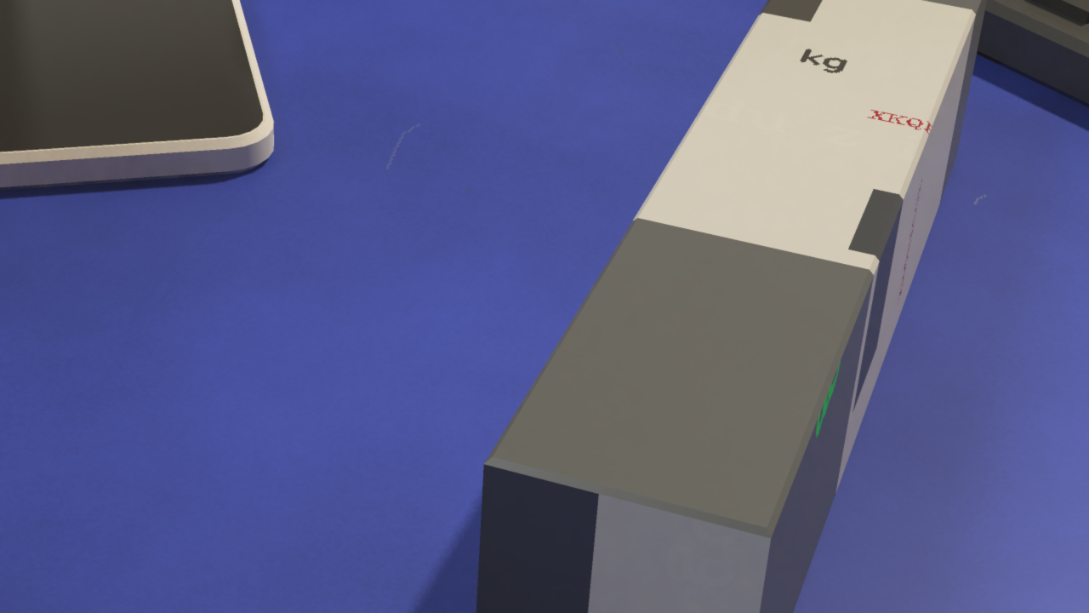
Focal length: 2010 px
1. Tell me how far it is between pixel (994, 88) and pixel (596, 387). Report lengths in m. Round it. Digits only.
0.21
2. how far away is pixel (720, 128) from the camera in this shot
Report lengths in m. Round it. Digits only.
0.33
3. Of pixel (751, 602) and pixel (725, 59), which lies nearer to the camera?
pixel (751, 602)
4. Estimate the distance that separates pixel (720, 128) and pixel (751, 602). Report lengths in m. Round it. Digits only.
0.10
